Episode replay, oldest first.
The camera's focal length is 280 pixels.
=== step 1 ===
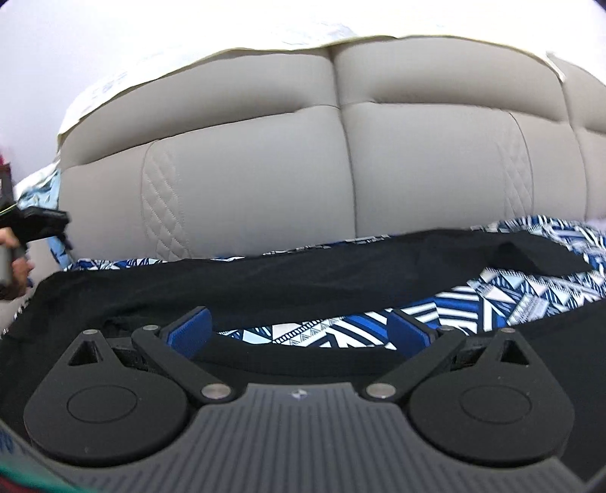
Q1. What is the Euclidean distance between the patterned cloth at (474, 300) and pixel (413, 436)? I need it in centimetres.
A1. ~26.5 cm

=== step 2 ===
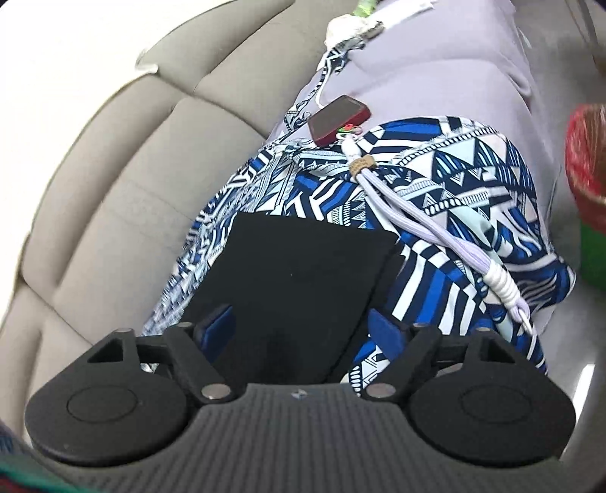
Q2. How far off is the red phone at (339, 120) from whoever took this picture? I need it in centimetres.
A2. ~32.8 cm

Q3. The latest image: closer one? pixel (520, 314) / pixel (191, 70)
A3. pixel (520, 314)

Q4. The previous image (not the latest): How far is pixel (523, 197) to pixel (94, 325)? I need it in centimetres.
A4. ~70.5 cm

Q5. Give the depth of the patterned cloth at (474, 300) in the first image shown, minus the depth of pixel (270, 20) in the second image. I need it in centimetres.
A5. -49.7 cm

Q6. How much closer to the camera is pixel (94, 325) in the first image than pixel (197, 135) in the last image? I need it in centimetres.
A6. 37.5 cm

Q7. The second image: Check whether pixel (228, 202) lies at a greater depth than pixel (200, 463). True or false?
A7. true

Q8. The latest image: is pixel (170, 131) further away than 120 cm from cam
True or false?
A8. false

